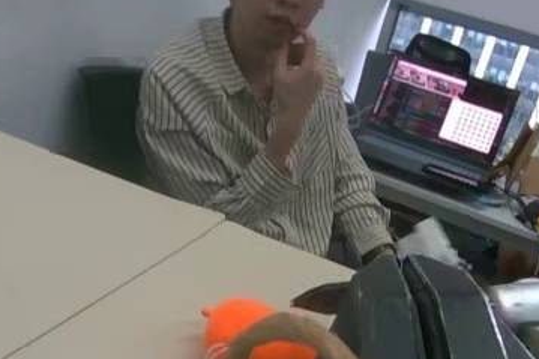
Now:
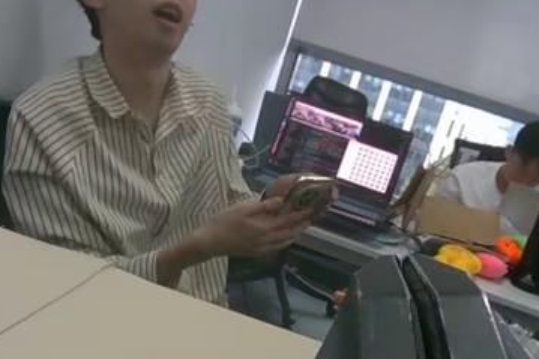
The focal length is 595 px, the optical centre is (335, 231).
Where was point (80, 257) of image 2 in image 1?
[201, 211]
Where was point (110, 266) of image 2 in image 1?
[226, 220]
